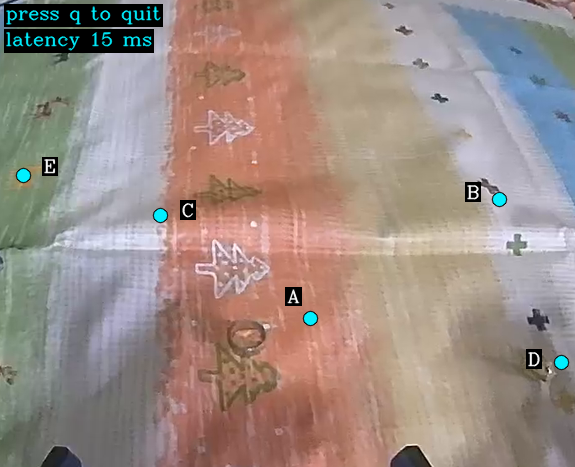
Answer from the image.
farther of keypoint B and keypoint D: keypoint B
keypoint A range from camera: 11.2 in
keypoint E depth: 13.1 in
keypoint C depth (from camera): 12.4 in
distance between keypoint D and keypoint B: 5.0 in
